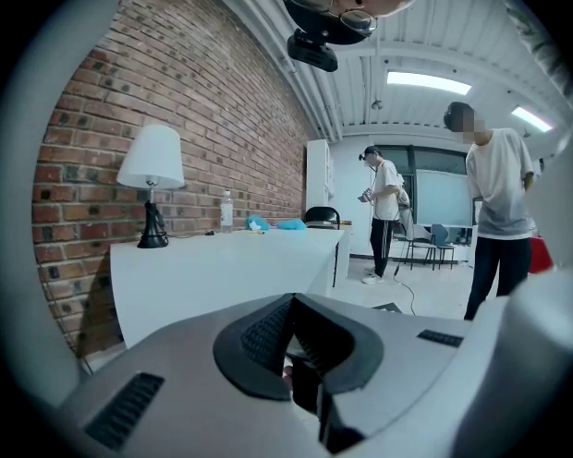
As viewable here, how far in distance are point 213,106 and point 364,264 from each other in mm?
2788

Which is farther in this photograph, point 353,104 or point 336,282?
point 353,104

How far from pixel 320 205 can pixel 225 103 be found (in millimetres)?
1420

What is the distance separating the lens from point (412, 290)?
4.065ft

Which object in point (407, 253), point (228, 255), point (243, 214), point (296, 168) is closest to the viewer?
point (228, 255)

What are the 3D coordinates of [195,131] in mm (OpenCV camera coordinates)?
(-434, -458, 509)

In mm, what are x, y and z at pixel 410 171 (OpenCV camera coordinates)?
(2677, -1233, 2259)

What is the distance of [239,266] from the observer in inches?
10.63

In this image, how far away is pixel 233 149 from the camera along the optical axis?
2.431 ft

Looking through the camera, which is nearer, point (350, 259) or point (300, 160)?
point (300, 160)

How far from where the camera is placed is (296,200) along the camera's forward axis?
5.425 feet

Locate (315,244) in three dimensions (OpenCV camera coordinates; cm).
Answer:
(11.3, 6.0, 53.4)

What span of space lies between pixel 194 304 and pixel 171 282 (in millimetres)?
77

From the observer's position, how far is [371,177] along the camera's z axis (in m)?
2.410

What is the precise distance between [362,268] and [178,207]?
96.03 inches

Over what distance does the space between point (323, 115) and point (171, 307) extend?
2.626 metres

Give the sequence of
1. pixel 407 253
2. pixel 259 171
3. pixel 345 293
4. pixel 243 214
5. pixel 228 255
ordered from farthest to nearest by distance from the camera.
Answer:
1. pixel 407 253
2. pixel 345 293
3. pixel 259 171
4. pixel 243 214
5. pixel 228 255

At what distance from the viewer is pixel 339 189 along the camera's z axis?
8.714 feet

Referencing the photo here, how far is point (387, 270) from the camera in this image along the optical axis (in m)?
1.923

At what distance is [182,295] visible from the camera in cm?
14.4

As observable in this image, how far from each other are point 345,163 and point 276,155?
2036mm

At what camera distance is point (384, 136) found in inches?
86.88

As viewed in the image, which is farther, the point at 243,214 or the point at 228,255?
the point at 243,214
